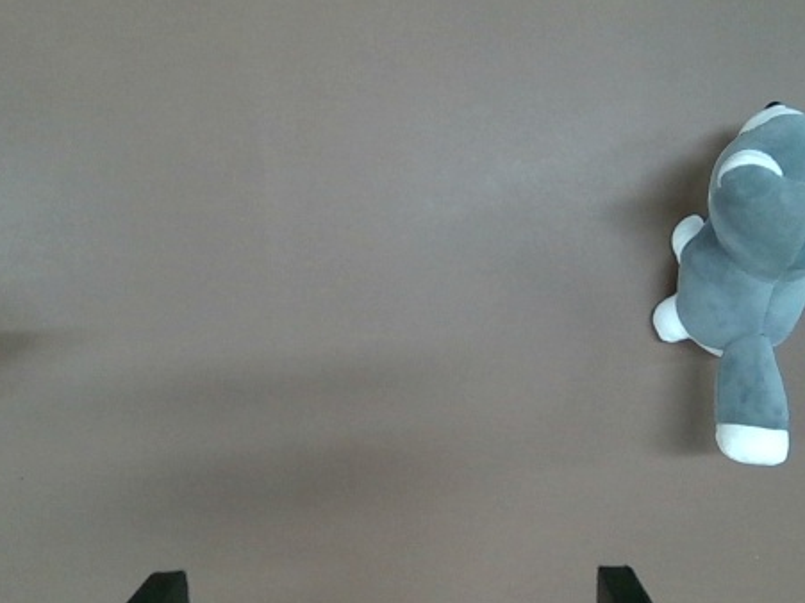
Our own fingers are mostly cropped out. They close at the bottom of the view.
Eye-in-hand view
### Give the horizontal offset in the image from the fingertips to the small plush seen at (798,189). Answer in a sentence.
Seen from the wrist camera, the small plush seen at (798,189) is offset from the fingertips by 0.256 m to the right.

### Along the gripper's pointing direction, how far is the fingertip plane from the small plush seen at (798,189)? Answer in a sentence.
In the pointing direction, the distance still to close between the jaws and the small plush seen at (798,189) is 0.313 m.

### tell me up or down in the wrist image to point at the small plush seen at (798,189)
Answer in a sentence.
In the gripper's camera frame, the direction toward the small plush seen at (798,189) is up.

